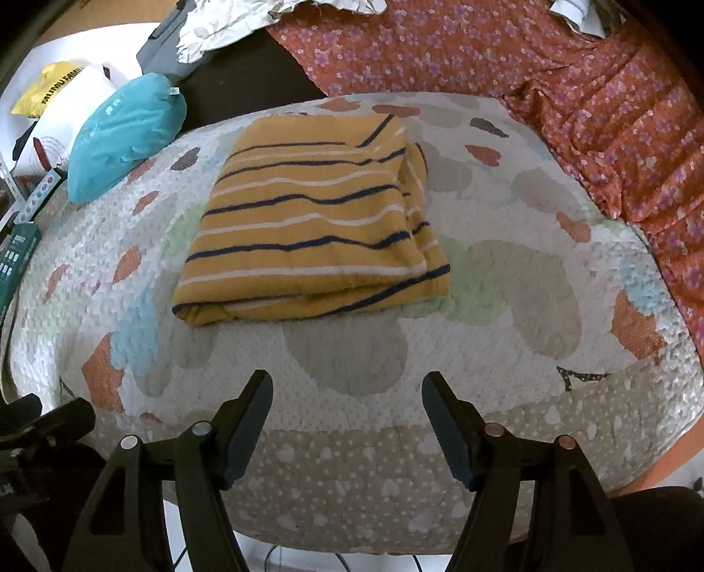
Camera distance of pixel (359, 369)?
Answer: Looks like 7.0 in.
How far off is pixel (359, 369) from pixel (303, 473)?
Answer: Best guess: 3.2 in.
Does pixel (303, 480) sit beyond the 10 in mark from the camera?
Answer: No
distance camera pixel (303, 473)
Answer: 5.9 in, roughly.
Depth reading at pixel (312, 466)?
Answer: About 6.0 in from the camera.
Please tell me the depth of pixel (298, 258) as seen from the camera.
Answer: It's roughly 6.9 in from the lens.
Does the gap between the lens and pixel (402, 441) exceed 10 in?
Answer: No
